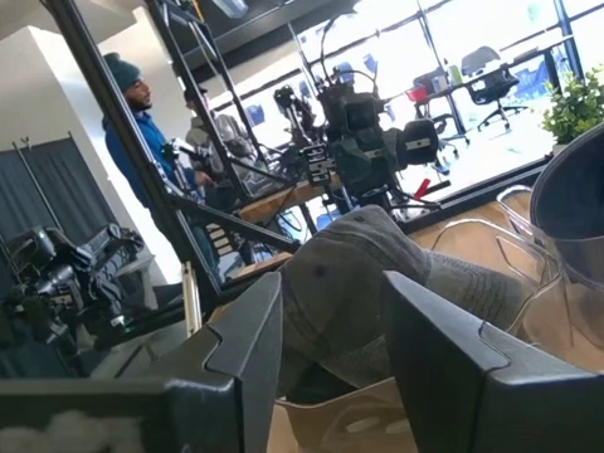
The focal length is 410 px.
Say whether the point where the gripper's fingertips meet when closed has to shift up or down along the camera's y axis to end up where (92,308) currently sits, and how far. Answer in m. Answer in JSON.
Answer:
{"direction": "down", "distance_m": 0.144}

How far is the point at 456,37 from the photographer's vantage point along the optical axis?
3.823 metres

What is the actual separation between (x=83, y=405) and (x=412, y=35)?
14.393 feet

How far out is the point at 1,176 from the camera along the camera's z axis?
2.566 metres

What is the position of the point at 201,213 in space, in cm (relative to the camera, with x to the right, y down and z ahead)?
(-18.4, -2.4, 75.1)

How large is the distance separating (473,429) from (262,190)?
6.338 ft

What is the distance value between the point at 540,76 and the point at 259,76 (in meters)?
2.626

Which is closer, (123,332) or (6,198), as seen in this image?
(123,332)

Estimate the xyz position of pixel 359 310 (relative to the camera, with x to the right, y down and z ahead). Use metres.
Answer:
(0.045, 0.066, 0.323)

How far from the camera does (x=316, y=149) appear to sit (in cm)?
57.4

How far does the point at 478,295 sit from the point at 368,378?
11.1 cm

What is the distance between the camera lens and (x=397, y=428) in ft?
0.936

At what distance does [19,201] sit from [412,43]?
3.519 metres

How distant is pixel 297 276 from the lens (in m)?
0.324

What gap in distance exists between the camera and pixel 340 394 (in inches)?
12.83

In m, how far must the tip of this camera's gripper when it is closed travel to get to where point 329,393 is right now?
0.247

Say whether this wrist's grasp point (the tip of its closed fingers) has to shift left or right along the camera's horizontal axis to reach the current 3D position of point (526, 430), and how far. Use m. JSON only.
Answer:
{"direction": "right", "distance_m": 0.018}

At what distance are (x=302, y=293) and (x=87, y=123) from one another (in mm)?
3360

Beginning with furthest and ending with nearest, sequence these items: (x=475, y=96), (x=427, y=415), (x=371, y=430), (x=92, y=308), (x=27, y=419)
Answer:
(x=475, y=96) > (x=92, y=308) > (x=371, y=430) > (x=427, y=415) > (x=27, y=419)

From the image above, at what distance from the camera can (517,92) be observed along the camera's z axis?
12.602 ft

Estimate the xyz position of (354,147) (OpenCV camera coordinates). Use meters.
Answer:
(0.073, -0.110, 0.573)

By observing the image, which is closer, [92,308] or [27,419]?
[27,419]

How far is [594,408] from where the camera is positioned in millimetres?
41

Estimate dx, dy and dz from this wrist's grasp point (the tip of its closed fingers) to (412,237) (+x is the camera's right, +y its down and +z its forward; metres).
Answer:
(0.187, 0.000, 0.627)

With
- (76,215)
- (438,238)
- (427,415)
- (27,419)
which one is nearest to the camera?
(27,419)

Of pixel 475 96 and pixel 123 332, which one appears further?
pixel 475 96

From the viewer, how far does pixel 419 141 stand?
1.864ft
